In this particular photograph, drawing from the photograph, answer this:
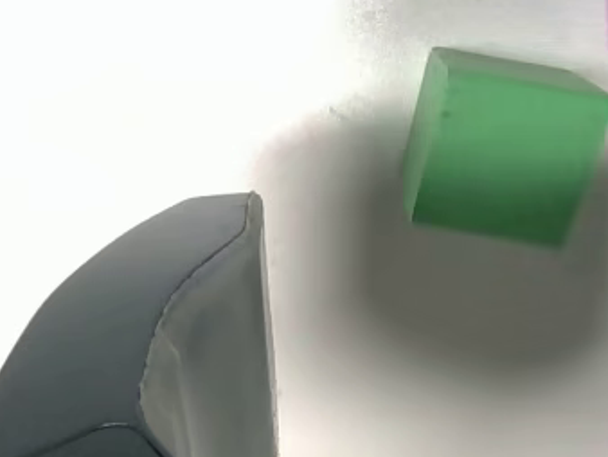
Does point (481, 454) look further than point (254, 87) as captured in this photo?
Yes

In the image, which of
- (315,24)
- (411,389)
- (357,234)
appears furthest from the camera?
(411,389)

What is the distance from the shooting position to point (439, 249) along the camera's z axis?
0.231 meters

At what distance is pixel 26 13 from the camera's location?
0.208 metres

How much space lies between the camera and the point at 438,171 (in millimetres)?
179

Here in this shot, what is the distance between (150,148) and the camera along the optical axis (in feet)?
0.728

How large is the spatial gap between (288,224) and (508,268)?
7.3cm

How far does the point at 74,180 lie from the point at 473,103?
12.8cm

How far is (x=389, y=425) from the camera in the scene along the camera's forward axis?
257 millimetres

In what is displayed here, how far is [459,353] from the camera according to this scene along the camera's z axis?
0.245 m

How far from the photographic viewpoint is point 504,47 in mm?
207

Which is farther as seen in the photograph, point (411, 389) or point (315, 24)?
point (411, 389)

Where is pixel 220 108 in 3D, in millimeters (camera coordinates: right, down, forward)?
(-26, -36, 216)

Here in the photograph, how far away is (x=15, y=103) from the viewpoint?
0.715ft

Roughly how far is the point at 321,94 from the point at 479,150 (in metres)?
0.057

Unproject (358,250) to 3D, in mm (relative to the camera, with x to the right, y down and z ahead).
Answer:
(18, 8, 232)

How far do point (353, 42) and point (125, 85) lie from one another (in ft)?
0.230

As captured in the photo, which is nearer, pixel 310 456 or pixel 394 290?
pixel 394 290

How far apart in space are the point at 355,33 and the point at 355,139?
31 mm

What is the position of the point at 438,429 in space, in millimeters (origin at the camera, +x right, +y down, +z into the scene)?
(49, 73, 257)

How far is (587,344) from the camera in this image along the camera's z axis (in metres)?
0.241

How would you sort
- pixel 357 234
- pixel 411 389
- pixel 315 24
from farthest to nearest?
1. pixel 411 389
2. pixel 357 234
3. pixel 315 24

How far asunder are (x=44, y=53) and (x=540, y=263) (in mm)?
169
